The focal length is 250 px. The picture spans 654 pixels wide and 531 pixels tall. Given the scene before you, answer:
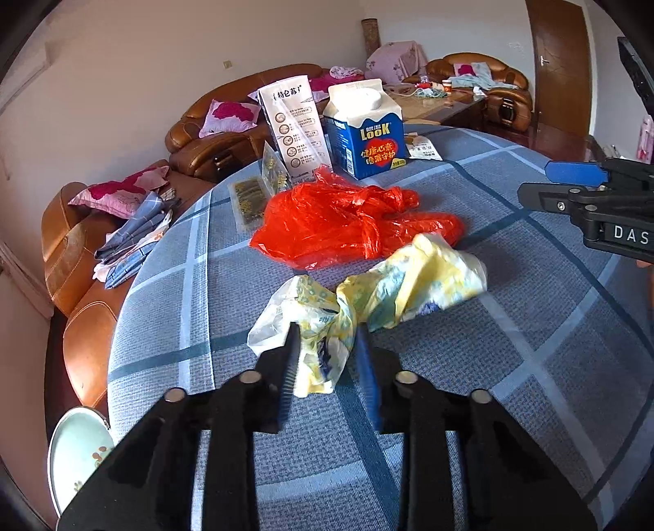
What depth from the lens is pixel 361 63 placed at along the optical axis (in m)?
2.88

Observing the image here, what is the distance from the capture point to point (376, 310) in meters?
0.13

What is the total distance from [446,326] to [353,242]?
3.32 inches

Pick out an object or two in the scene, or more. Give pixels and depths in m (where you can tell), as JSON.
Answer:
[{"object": "pale green bin", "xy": [77, 449]}, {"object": "crumpled red plastic bag", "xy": [348, 221], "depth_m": 0.190}, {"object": "round desk", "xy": [470, 368], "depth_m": 0.114}, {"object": "tall white carton", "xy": [296, 127], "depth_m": 0.237}, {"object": "crumpled yellow-and-white plastic bag", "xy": [409, 282], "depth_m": 0.127}]

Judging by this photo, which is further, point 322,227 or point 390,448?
point 322,227

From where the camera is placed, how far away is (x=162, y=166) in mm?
1648

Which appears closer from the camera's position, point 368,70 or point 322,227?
point 322,227

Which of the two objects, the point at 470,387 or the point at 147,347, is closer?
the point at 470,387

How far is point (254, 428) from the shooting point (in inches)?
2.46

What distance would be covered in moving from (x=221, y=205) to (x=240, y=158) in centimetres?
155.0

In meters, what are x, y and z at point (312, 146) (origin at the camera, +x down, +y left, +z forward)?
(-0.134, 0.017, 0.256)

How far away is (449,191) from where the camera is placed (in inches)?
8.81

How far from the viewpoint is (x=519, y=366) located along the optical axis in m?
0.10

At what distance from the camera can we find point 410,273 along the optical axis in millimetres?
127

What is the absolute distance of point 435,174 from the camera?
9.66 inches

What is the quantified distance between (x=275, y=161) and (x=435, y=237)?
0.19 metres

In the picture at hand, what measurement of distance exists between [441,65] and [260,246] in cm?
371.5

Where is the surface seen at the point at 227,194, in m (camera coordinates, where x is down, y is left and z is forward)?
(-0.099, 0.134, 0.310)
